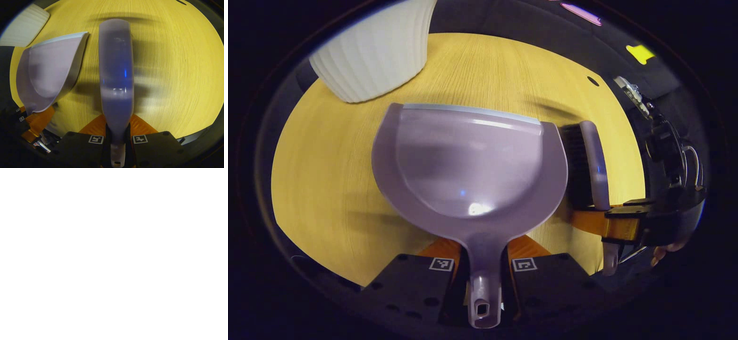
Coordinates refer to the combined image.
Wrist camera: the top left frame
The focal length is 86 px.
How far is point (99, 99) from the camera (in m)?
0.143
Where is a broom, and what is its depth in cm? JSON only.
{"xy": [116, 70], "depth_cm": 8.1}
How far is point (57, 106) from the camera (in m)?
0.160
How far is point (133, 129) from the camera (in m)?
0.087
